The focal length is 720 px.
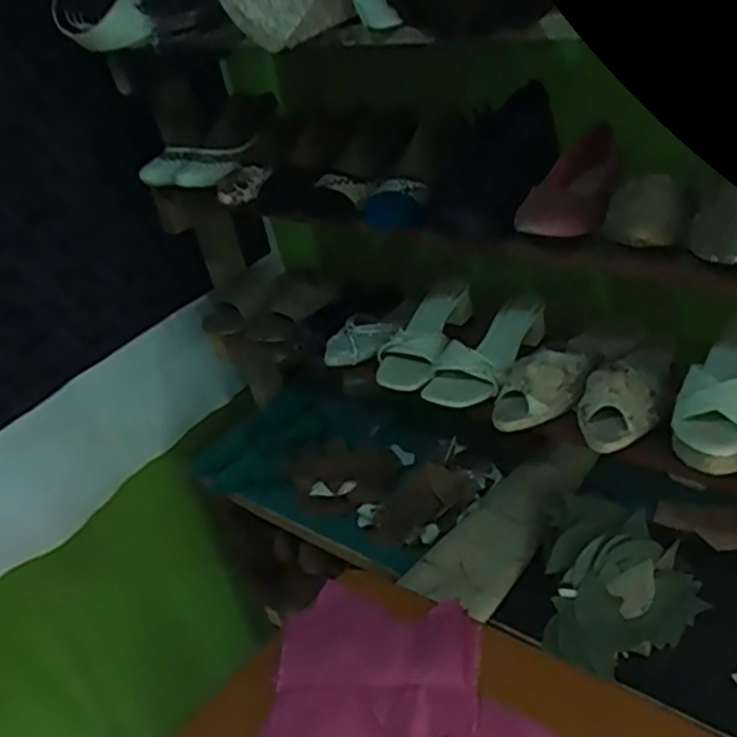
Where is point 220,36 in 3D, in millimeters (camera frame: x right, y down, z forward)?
(-191, -427, 931)

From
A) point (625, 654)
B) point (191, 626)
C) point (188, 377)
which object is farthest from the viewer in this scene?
point (191, 626)

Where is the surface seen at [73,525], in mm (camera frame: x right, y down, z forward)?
(-480, 255, 1177)

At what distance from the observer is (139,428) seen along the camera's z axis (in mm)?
1214

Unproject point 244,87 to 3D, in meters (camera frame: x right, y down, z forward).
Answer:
(-0.176, -0.398, 1.024)

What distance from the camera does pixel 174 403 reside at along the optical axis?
124.7 centimetres

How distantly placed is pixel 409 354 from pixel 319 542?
13.32 inches

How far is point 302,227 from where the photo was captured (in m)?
1.212

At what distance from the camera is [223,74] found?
98.4 cm

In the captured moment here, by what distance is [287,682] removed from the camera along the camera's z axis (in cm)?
77.7

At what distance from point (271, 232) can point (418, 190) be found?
43.8 cm

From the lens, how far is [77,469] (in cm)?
116.0

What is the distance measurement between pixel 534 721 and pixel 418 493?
393 millimetres

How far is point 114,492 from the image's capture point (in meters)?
1.219

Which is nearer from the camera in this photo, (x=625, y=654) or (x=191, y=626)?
(x=625, y=654)

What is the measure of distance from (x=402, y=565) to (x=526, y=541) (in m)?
0.181

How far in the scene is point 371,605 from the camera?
0.832m

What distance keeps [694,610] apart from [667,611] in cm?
3.6

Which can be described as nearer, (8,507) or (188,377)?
(8,507)

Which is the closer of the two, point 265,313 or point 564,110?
point 564,110

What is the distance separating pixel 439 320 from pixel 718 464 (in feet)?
1.400

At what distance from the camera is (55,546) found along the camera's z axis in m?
1.167

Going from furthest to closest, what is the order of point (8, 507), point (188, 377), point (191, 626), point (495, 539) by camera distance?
1. point (191, 626)
2. point (188, 377)
3. point (8, 507)
4. point (495, 539)
